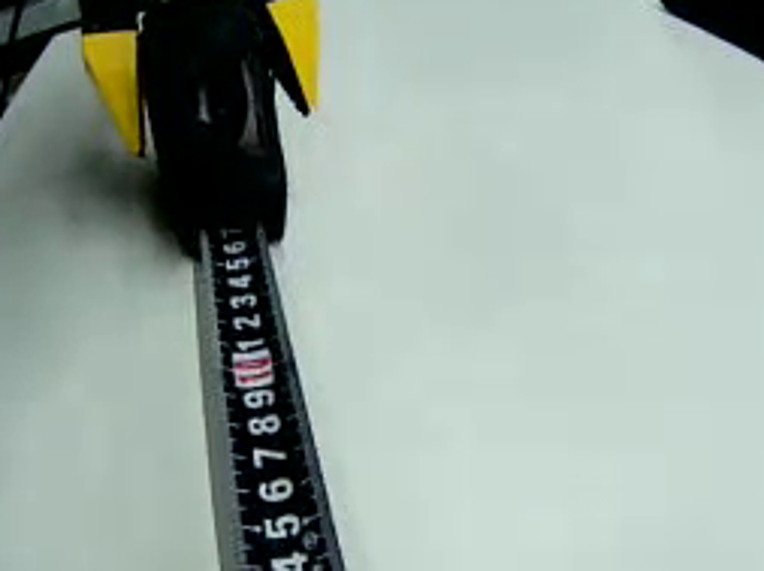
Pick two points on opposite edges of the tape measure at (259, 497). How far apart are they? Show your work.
Actual size: about 2.5 cm
Edges: (220, 506), (320, 485)
Size in the image = sqrt((320 - 220)^2 + (506 - 485)^2) = 102 px
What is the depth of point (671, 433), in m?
0.159
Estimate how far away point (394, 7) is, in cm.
44.7
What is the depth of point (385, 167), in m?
0.265
